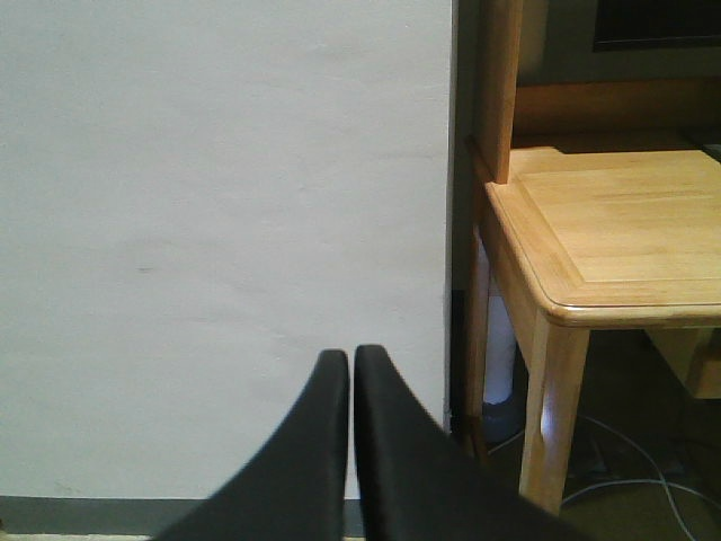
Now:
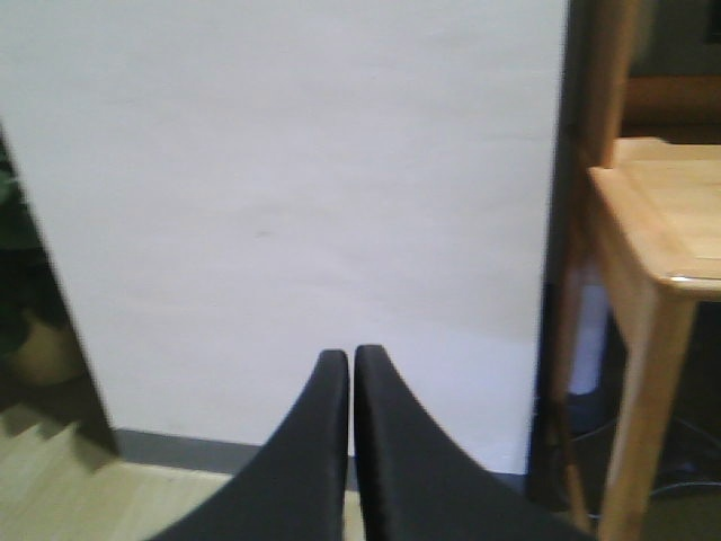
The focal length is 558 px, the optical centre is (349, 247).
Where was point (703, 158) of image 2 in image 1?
[594, 169]
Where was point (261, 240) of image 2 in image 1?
[144, 274]
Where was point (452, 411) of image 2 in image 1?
hidden
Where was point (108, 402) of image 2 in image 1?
out of view
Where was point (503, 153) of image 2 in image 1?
[397, 172]
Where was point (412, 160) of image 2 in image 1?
[303, 181]
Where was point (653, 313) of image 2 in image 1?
[551, 342]
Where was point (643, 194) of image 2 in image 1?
[537, 211]
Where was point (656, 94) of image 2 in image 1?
[547, 104]
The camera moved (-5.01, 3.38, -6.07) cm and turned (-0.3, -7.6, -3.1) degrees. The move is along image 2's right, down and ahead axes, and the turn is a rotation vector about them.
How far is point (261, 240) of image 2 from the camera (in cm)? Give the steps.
Match in image 1: (144, 274)
Lens distortion: small
Corrected for the turn = (144, 274) rotated by (0.3, 7.6, 3.1) degrees = (224, 261)
Parallax in x = 224 - 261 = -37 px
Pixels from centre = 224 - 349 = -125 px
Depth = (focal length * move right - pixels from centre * move ahead) / parallax = (558 * (-5.01) - (-125) * (-6.07)) / (-37) = (-2795.58 - 758.75) / (-37) = -3554.33 / (-37) = 96.1 cm
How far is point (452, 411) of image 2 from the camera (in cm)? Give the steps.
Match in image 1: hidden, so can't triangulate
Depth ≈ 103.8 cm
